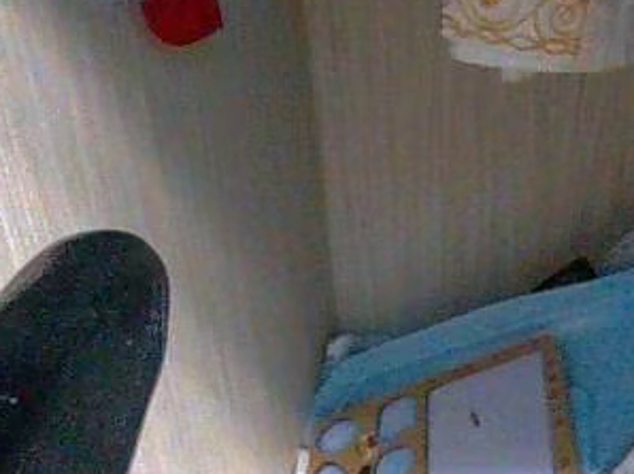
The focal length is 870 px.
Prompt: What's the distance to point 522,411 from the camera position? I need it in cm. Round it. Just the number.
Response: 54

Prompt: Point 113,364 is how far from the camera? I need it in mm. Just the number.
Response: 85

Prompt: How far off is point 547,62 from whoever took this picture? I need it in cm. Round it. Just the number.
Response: 37

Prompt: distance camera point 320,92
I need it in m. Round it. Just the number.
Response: 0.60

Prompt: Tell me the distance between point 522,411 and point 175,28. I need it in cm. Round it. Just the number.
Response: 32

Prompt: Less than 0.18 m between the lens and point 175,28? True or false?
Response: False.

